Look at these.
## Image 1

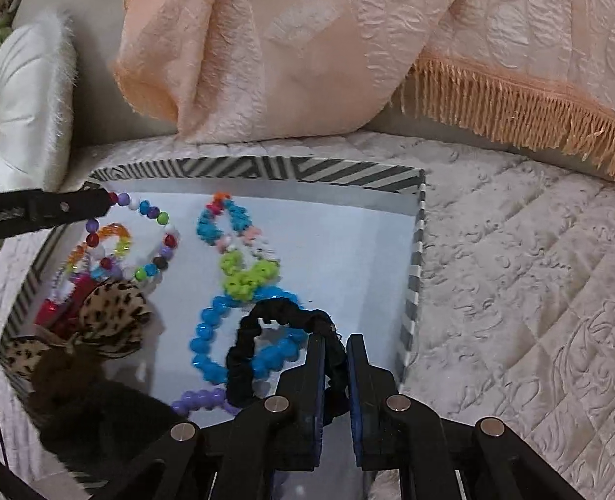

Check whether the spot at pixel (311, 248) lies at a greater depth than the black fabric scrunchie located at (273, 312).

Yes.

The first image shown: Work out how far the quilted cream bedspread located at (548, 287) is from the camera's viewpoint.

13.4 centimeters.

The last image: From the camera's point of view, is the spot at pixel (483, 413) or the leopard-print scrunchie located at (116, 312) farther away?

The leopard-print scrunchie located at (116, 312).

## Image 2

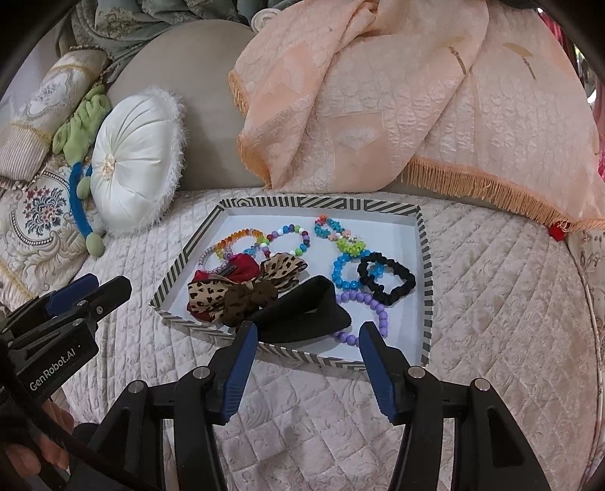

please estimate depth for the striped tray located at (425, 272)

23.6 centimeters.

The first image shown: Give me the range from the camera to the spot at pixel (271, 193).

21.2 centimeters.

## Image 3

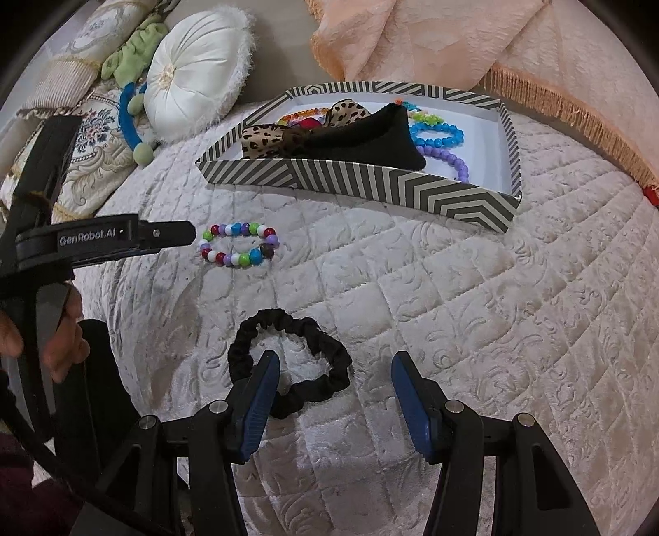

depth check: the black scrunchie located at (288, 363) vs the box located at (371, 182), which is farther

The box.

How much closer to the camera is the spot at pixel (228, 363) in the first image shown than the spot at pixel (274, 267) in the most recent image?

4.7 centimeters.

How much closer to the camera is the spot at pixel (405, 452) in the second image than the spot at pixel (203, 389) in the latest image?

10.2 centimeters.

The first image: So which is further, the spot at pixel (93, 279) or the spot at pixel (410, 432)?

The spot at pixel (93, 279).

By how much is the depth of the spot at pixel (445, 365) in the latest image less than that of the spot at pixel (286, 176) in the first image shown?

7.6 centimeters.

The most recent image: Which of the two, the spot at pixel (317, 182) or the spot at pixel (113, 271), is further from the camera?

The spot at pixel (113, 271).

